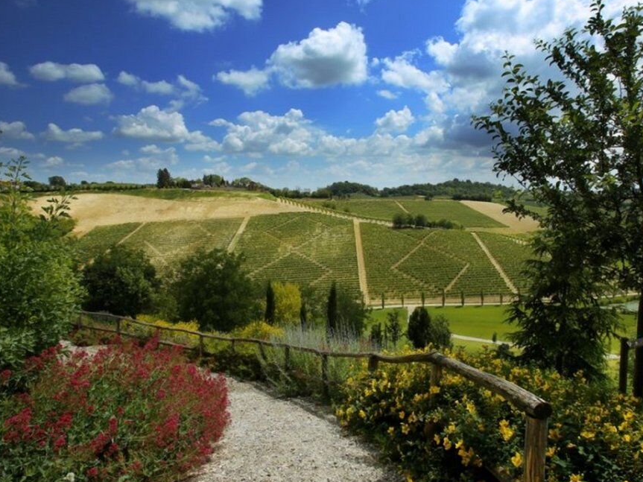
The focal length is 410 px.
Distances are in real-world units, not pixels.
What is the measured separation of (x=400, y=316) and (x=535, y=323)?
39088 mm

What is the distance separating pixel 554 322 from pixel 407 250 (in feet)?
212

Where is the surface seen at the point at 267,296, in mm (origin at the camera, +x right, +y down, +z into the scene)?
(-3961, 4196, 31722)

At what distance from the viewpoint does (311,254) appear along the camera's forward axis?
68943 millimetres

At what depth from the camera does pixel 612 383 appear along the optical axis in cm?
978

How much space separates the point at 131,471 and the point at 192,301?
89.2 ft

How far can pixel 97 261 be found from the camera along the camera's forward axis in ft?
120

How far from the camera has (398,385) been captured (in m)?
4.90

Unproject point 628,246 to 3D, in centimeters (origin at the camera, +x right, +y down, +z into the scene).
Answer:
(291, 6, 363)

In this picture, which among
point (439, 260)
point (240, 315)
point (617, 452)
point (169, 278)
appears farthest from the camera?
point (439, 260)

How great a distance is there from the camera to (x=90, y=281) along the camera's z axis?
3521cm

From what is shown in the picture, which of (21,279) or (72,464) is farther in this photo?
(21,279)

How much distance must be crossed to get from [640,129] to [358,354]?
4576 millimetres

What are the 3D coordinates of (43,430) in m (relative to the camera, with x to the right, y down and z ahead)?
(-2.37, 1.63, 3.77)

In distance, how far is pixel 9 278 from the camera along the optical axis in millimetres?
4520

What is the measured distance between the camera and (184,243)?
69.9 meters

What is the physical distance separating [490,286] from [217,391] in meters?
60.5

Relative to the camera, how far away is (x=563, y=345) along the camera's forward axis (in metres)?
8.22

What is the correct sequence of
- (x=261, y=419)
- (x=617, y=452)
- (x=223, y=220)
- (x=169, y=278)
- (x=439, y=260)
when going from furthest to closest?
(x=223, y=220) → (x=439, y=260) → (x=169, y=278) → (x=261, y=419) → (x=617, y=452)

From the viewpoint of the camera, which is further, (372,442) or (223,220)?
(223,220)

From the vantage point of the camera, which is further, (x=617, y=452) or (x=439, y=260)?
(x=439, y=260)

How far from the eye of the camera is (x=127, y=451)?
4.19 metres

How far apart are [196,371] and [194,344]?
4546 millimetres
